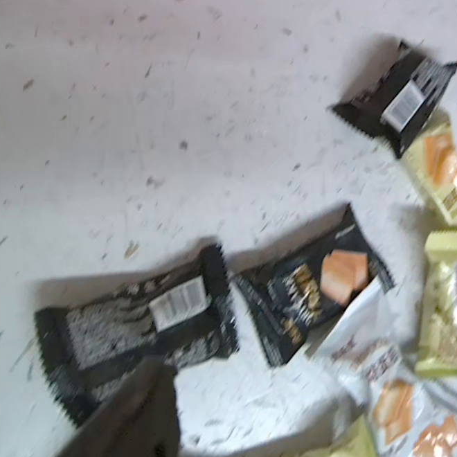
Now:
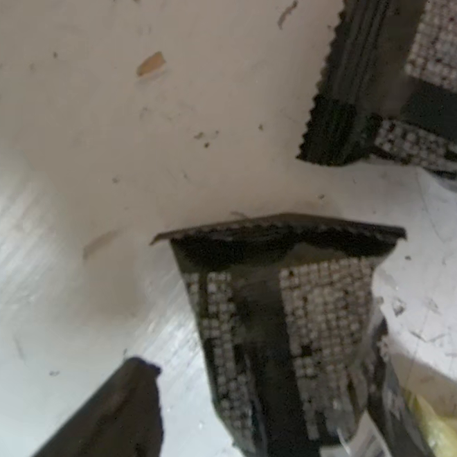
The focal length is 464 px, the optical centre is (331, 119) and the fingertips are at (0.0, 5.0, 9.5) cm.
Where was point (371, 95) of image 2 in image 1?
[75, 387]
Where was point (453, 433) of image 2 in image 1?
out of view
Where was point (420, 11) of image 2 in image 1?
[71, 339]
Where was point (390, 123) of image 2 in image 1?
[92, 391]
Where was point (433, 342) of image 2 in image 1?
[230, 437]
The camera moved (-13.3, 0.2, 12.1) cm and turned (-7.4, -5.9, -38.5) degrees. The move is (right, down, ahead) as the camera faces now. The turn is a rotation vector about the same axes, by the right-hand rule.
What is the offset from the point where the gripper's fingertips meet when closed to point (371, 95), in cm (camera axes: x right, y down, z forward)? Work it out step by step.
Same point in image 1: (75, 387)
Lens distortion: small
Without the rotation = (75, 387) rotated by (7.4, 5.9, 38.5) degrees = (59, 126)
Shift in x = 59 - 371 = -312 px
Pixels from centre = 59 - 331 = -272 px
Depth = (focal length * move right - pixels from centre * move ahead) / shift = (464 * (-13.3) - (-272) * 12.1) / (-312) = (-6171.2 - (-3291.2)) / (-312) = -2880 / (-312) = 9.2 cm
Right of the camera = (x - centre x) * depth / focal length = (371 - 331) * 9.2 / 464 = 0.8 cm
Down from the camera = (y - centre y) * depth / focal length = (95 - 119) * 9.2 / 464 = -0.5 cm
Offset = (right, down, depth) - fingertips = (0.8, -0.5, 9.2) - (0.0, 5.0, 9.5) = (0.8, -5.5, -0.3) cm
Would closing now pinch that exact spot? no
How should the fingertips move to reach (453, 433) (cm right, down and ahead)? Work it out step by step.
Same point in image 1: out of view, so can't triangulate
Depth: about 13.1 cm
Right of the camera: about 3.5 cm
Down from the camera: about 8.3 cm
Offset = (right, down, depth) - fingertips = (3.5, 8.3, 13.1) - (0.0, 5.0, 9.5) = (3.5, 3.3, 3.6) cm
Would closing now pinch that exact spot? no
